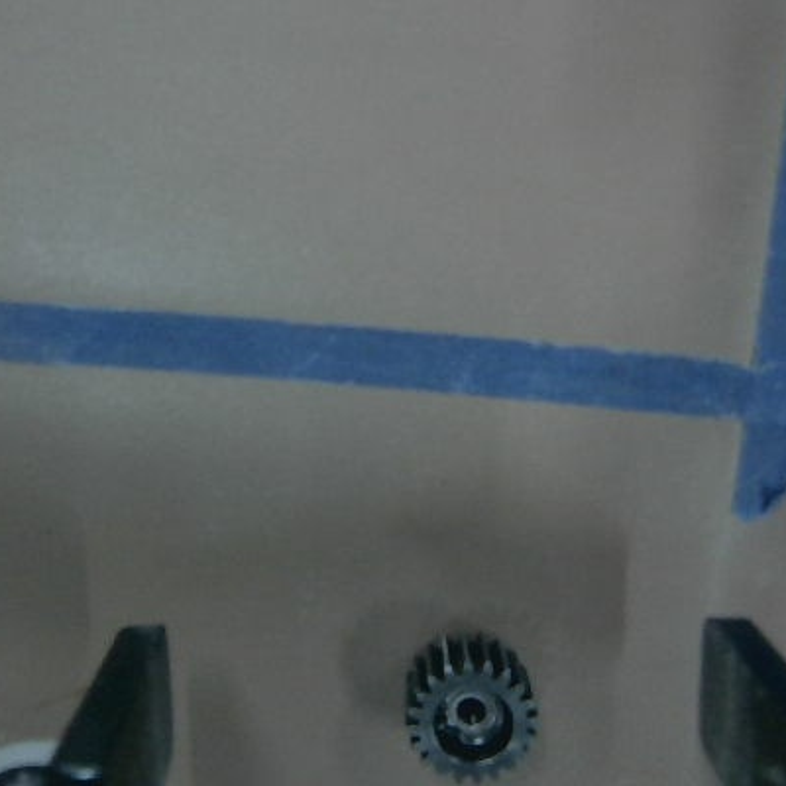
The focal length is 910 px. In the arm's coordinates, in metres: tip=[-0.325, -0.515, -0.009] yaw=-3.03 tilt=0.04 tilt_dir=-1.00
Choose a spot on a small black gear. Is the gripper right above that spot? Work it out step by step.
Small black gear: at (468, 692)
Spot straight below the gripper: (429, 644)
Gap right in the picture ≈ 0.006 m
Gap up in the picture ≈ -0.006 m
Picture right, in the arm's axes = (cos(yaw), sin(yaw)) = (cos(-3.03), sin(-3.03)) = (-0.994, -0.111)
Picture up, in the arm's axes = (-sin(yaw), cos(yaw)) = (0.111, -0.994)
Move = gap right * picture right + gap up * picture up = 0.006 * (-0.994, -0.111) + (-0.006) * (0.111, -0.994) = (-0.007, 0.005) m
Goal = tip + move = (-0.325, -0.515) + (-0.007, 0.005) = (-0.332, -0.510) m
Length of the move = sqrt((-0.007)^2 + 0.005^2) = 0.009 m
Lined up (within 0.02 m)? 0.009 < 0.02, so yes
